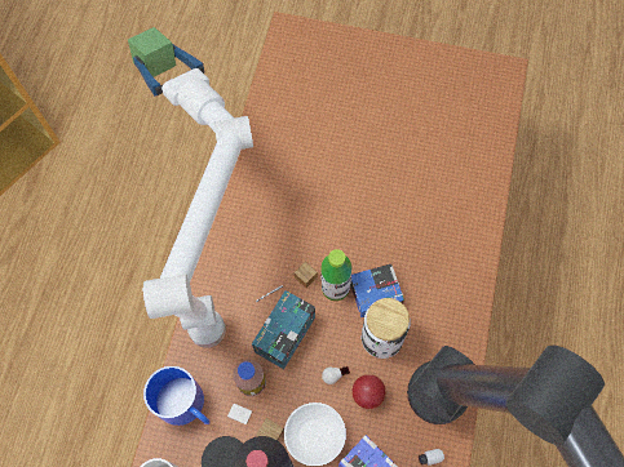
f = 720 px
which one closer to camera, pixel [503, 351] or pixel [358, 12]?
Pixel [503, 351]
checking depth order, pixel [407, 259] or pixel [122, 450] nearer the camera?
Pixel [407, 259]
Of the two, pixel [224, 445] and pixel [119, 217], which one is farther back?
Pixel [119, 217]
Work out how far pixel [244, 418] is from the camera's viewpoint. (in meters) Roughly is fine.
About 1.3 metres
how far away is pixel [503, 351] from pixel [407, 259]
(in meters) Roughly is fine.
About 0.7 metres
